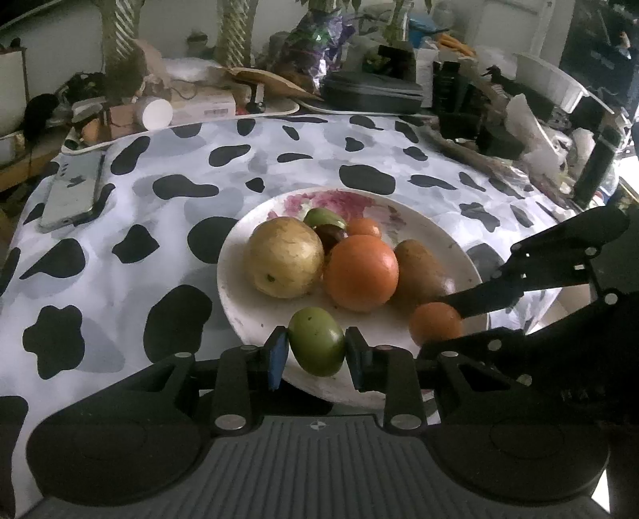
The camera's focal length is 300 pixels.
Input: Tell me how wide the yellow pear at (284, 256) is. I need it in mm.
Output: 51 millimeters
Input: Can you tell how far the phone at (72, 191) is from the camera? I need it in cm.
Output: 26.0 centimeters
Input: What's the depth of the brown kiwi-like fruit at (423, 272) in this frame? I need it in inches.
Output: 7.9 inches
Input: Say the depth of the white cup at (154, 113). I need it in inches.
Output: 14.1 inches
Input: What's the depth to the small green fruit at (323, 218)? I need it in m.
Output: 0.244 meters
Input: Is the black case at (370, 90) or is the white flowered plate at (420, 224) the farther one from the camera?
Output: The black case
